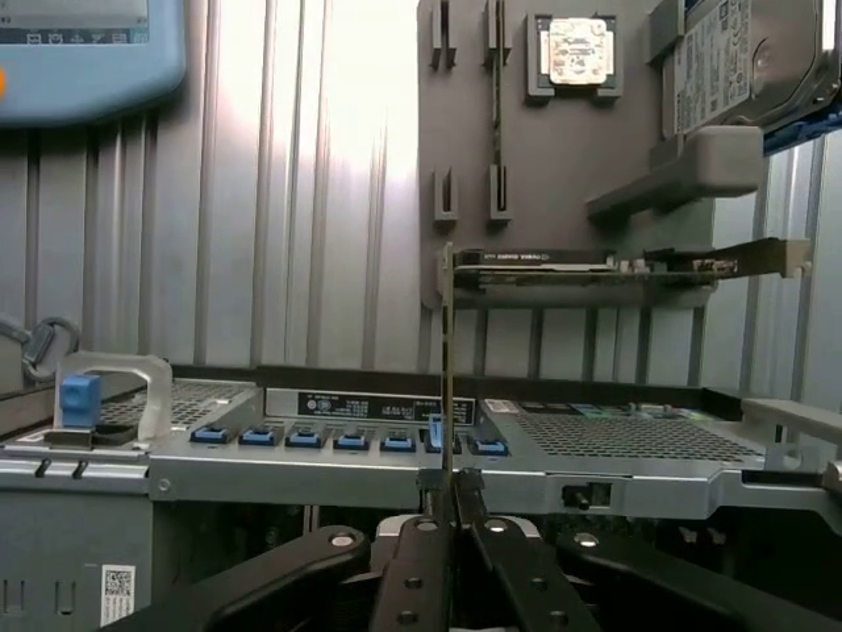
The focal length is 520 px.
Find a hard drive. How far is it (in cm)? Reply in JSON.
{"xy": [755, 62], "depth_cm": 26.0}
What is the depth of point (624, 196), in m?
0.306
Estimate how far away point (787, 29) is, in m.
0.241
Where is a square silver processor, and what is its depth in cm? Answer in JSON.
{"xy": [580, 40], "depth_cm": 34.3}
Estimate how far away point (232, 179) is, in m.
0.359
